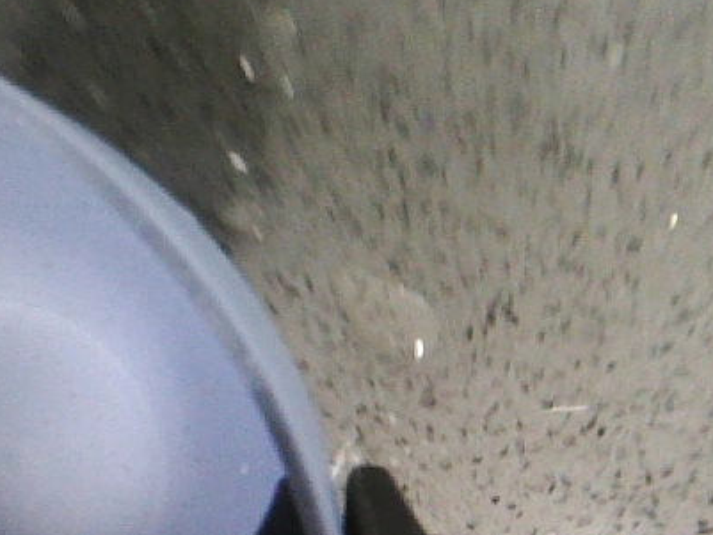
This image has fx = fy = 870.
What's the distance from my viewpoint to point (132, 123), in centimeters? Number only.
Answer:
19.3
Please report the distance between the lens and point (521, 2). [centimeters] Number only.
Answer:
19.3
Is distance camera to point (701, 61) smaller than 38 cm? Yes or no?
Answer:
yes
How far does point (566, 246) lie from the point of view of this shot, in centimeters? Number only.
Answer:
19.4
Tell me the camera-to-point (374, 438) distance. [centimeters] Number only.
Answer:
19.5
